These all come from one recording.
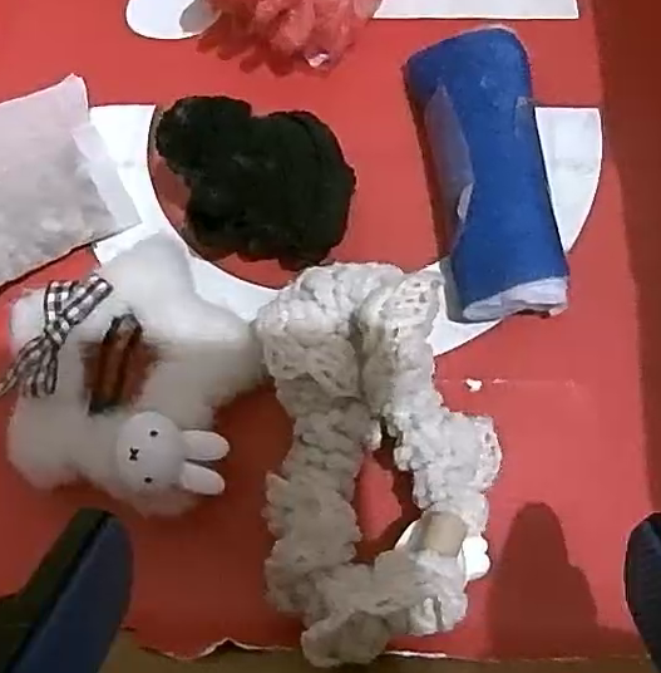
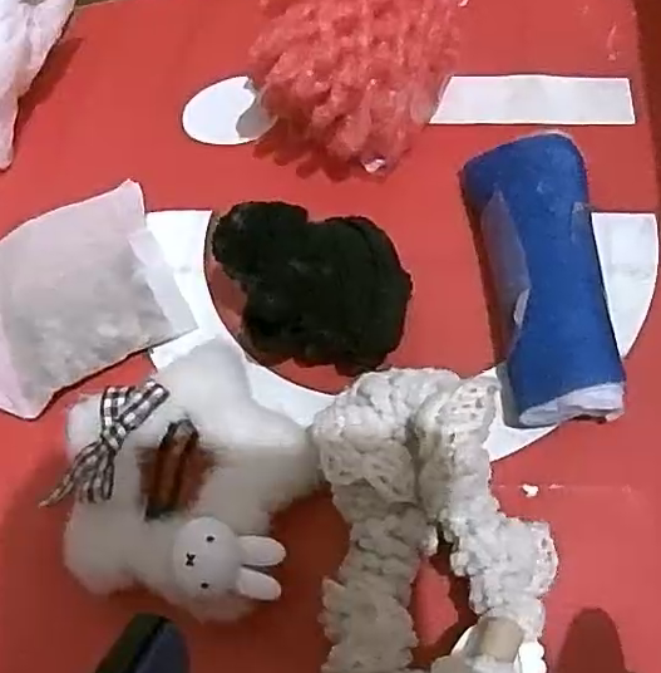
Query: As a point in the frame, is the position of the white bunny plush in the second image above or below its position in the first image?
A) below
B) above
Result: A)
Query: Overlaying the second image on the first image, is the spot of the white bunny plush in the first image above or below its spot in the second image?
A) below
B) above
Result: B)
